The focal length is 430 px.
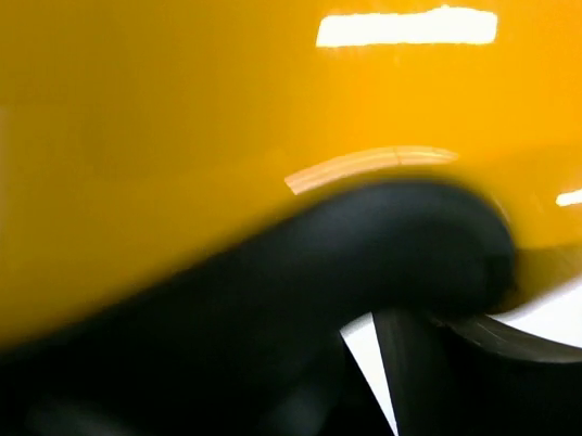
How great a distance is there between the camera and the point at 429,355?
96 mm

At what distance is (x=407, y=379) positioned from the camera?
11.1 cm

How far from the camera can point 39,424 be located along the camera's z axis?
8.0cm

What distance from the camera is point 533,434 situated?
0.203 ft

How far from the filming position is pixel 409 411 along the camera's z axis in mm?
110

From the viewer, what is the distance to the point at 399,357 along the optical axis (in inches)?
4.66

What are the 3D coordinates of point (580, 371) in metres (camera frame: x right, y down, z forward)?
(0.033, 0.018, 0.050)

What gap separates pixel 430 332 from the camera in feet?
0.315

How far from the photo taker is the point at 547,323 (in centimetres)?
38.4

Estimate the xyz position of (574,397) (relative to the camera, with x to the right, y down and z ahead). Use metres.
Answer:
(0.035, 0.022, 0.052)

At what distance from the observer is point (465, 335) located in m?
0.081
